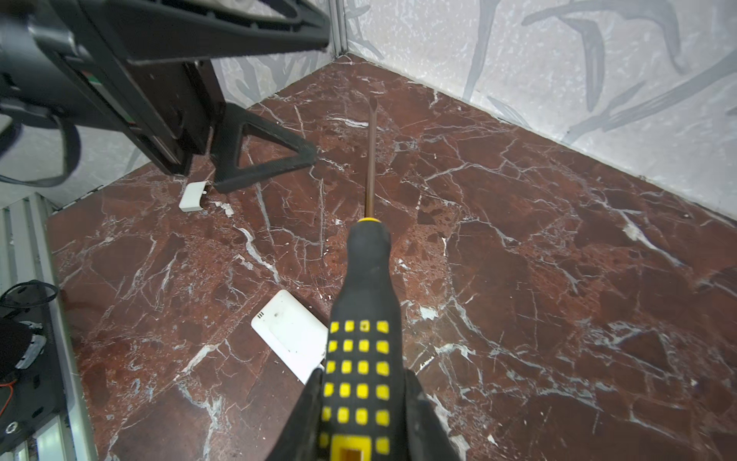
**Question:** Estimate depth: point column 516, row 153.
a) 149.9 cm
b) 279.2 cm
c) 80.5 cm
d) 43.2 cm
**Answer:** d)

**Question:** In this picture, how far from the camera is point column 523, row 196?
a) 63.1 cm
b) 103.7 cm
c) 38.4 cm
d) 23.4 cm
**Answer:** c)

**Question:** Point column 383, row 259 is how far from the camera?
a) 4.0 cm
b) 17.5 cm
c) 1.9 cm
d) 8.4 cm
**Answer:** d)

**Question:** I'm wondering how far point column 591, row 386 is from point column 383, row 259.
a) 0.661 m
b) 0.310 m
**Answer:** b)

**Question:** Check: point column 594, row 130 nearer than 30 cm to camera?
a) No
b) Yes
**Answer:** a)

